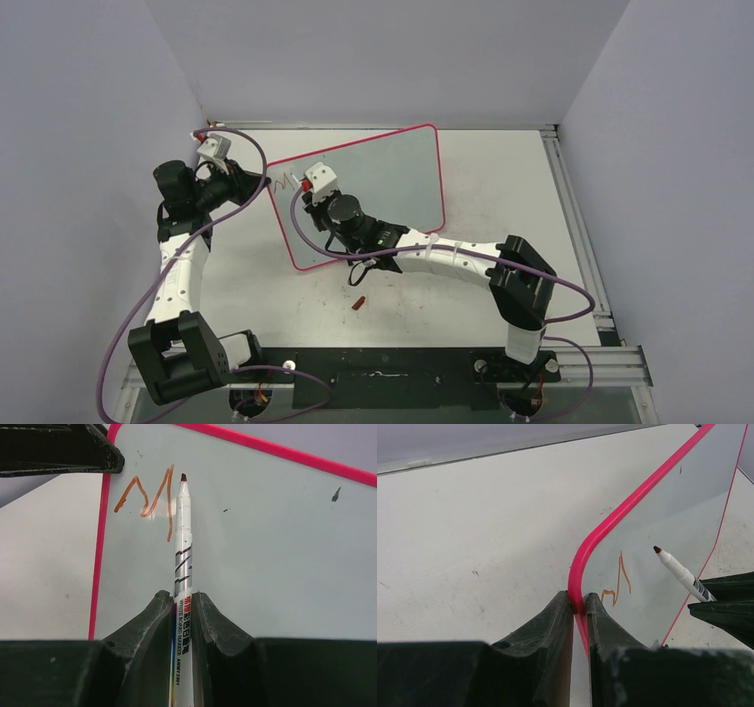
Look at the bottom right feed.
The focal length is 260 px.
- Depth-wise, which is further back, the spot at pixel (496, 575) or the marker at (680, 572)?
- the spot at pixel (496, 575)
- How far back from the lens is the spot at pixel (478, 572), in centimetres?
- about 40.1 cm
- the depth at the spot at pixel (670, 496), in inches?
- about 7.6 in
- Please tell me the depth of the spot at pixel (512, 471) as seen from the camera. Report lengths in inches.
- about 20.3 in
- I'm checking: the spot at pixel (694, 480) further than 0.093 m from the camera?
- yes
